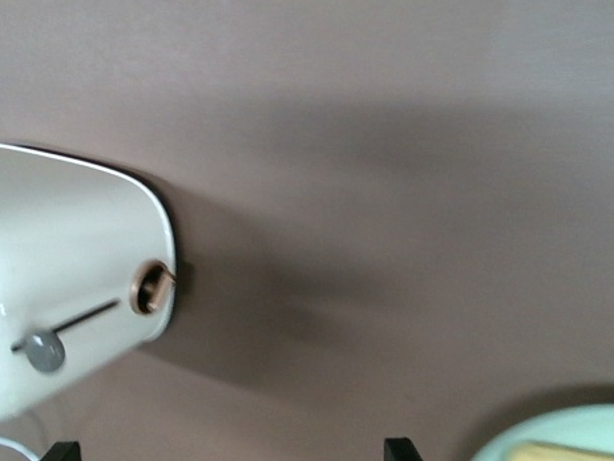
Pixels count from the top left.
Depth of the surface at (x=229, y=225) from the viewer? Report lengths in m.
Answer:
0.359
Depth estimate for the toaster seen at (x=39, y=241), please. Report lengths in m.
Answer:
0.269
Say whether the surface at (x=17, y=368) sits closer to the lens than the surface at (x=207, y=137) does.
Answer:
yep
